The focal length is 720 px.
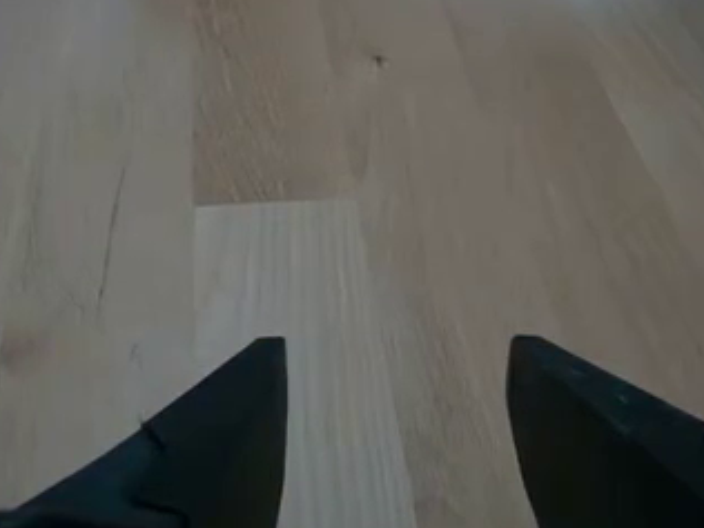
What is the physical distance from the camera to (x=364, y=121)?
217 mm

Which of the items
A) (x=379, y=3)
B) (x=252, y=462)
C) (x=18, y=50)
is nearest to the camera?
(x=252, y=462)

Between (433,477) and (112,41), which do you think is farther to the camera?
(112,41)

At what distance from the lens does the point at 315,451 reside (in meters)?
0.154

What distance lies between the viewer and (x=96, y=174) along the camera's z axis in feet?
0.636

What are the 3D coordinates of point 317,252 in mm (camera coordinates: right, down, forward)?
(-9, -3, 186)

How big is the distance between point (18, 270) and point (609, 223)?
0.508 feet

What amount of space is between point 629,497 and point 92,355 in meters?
0.123

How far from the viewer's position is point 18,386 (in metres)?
0.155

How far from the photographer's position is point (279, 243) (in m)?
0.186

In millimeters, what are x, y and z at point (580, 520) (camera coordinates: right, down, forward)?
(26, 29, 84)

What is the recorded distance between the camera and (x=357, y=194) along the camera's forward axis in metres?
0.199

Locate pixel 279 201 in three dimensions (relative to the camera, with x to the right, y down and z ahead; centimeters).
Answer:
(-2.0, -1.7, 19.5)

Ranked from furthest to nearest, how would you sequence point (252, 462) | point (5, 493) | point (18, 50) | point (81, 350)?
point (18, 50)
point (81, 350)
point (5, 493)
point (252, 462)

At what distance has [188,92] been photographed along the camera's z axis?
0.713 ft

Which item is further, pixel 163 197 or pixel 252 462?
pixel 163 197

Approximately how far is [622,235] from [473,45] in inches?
3.40

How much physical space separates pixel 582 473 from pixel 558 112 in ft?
0.546

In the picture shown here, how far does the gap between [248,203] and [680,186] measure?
0.412 feet

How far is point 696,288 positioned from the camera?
0.191 meters

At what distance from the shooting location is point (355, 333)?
172mm

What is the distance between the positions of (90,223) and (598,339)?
130mm

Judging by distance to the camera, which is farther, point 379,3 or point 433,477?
point 379,3
